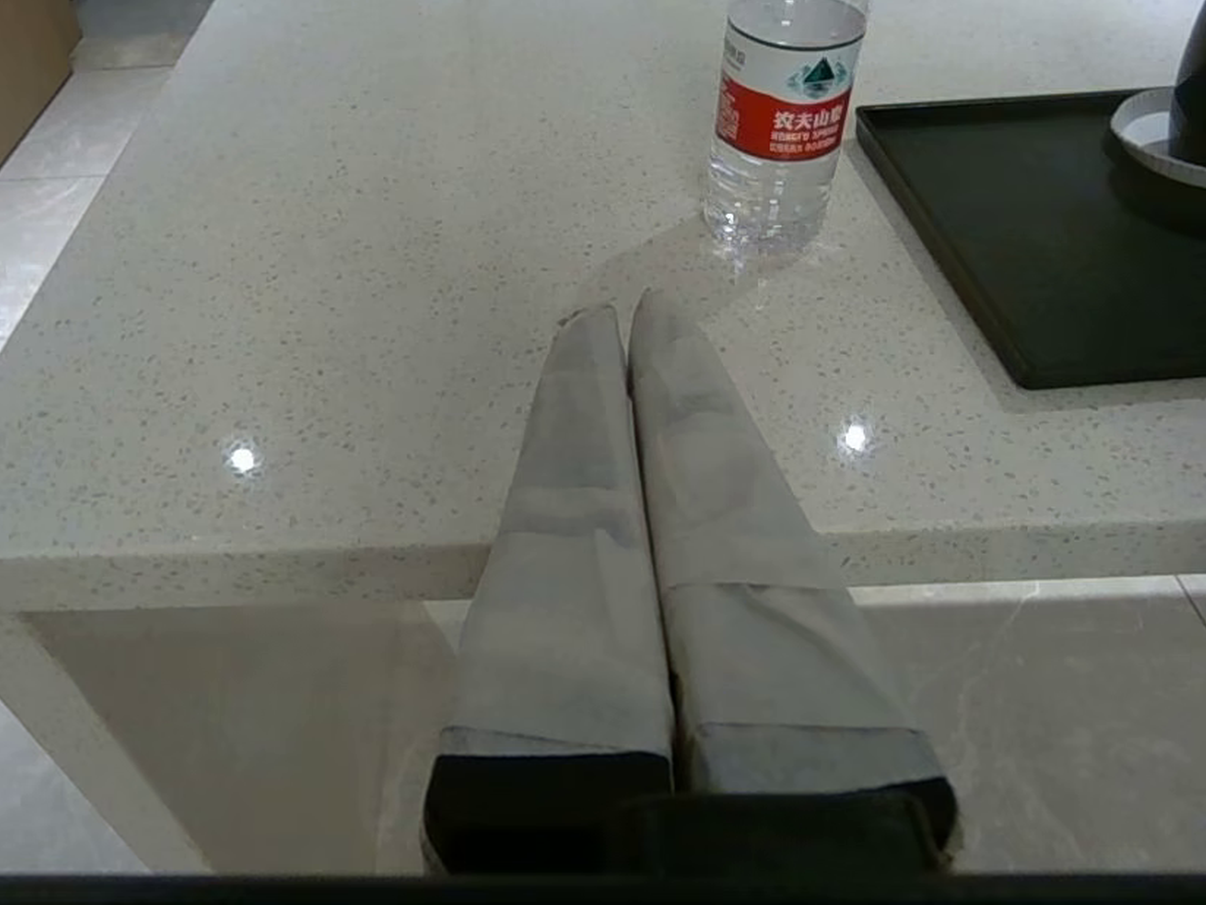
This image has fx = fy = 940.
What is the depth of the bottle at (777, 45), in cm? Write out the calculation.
Real size ~ 5.8 cm
Opposite edges: (727, 39), (856, 56)
Size in pixels = sqrt((856 - 727)**2 + (56 - 39)**2) = 130 px
Distance from the camera = focal length * real size / size in pixels = 940 * 5.8 / 130 = 41.9 cm
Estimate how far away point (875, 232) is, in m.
0.509
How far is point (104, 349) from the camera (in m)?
0.462
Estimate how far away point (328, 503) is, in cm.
38.6
